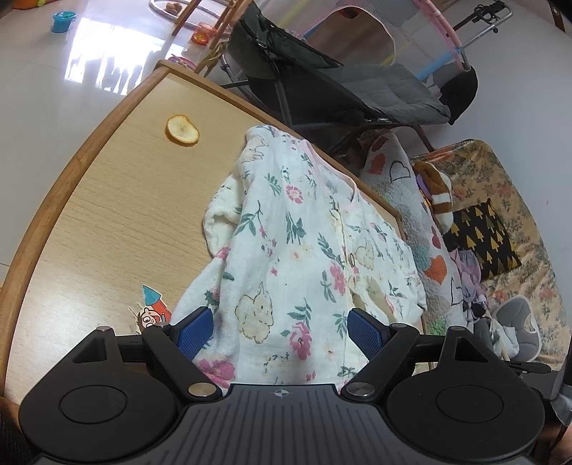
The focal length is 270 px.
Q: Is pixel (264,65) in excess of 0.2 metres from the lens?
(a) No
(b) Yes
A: (b) Yes
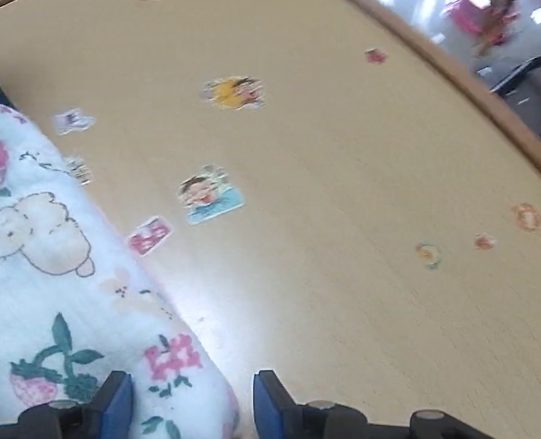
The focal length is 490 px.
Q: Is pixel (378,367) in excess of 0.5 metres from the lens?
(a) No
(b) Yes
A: (a) No
